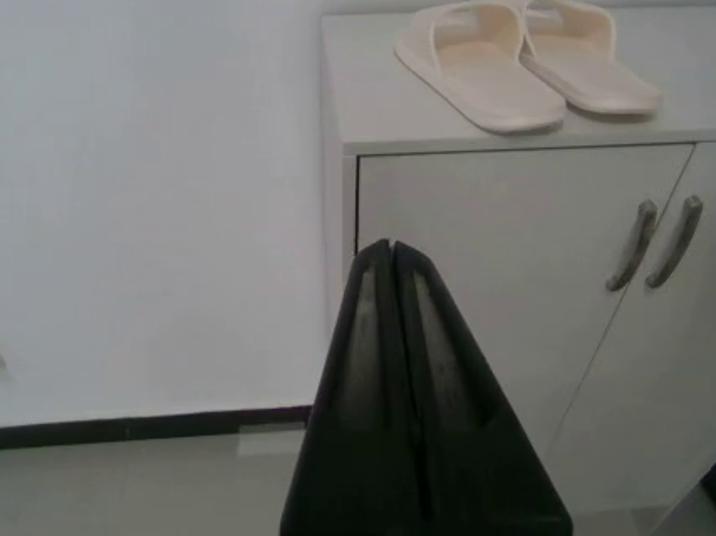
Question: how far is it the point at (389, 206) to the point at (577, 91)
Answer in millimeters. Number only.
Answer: 166

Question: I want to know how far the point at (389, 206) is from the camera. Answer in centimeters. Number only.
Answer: 42.4

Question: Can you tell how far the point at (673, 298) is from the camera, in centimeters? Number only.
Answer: 53.7

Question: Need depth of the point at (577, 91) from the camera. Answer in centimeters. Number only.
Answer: 42.0

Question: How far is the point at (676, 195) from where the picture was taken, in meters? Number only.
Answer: 0.456

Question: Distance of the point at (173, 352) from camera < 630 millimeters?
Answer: no

